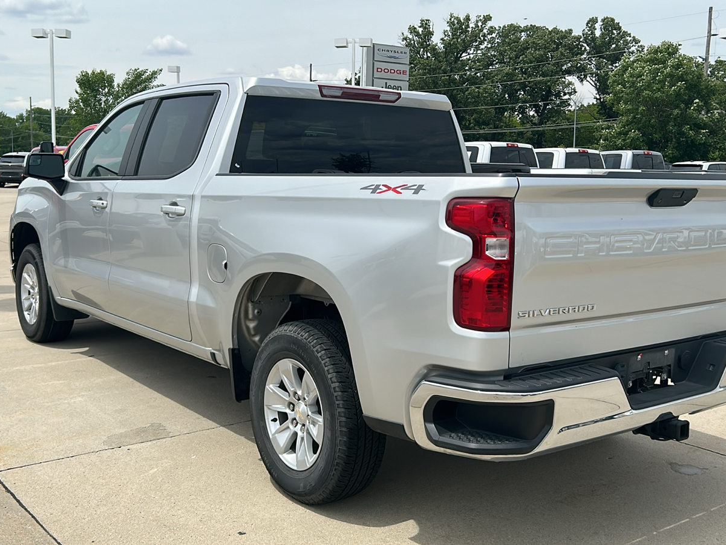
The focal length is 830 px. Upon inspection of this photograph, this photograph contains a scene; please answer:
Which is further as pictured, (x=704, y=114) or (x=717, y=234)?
(x=704, y=114)

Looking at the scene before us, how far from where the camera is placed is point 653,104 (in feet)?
146

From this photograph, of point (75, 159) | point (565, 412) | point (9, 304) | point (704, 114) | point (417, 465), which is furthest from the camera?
point (704, 114)

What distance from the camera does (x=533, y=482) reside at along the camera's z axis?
407 centimetres

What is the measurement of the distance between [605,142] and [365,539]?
47.2m

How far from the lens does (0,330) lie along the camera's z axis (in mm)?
7236

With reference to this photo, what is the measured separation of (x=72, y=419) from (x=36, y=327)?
2.07 meters

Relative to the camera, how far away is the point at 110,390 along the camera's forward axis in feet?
17.8

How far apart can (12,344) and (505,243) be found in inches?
200

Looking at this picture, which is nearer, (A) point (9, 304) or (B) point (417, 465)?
(B) point (417, 465)

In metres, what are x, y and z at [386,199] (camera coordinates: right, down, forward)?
(0.09, -0.28, 3.24)

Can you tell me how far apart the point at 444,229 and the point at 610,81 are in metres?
48.0

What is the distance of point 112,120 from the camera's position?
18.6 feet

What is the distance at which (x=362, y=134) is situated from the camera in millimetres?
4848

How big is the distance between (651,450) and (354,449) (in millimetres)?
2007

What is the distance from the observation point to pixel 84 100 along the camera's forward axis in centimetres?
5977

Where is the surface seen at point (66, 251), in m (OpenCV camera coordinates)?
(-2.09, -0.15, 5.85)

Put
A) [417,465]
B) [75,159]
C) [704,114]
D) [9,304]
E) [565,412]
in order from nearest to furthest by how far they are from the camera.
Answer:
[565,412] → [417,465] → [75,159] → [9,304] → [704,114]

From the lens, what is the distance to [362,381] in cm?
332

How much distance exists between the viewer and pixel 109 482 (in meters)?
3.92

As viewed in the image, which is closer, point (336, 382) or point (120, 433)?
point (336, 382)

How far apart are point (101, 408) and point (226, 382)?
94cm

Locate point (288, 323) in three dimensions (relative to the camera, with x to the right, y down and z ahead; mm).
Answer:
(-339, 232, 3777)
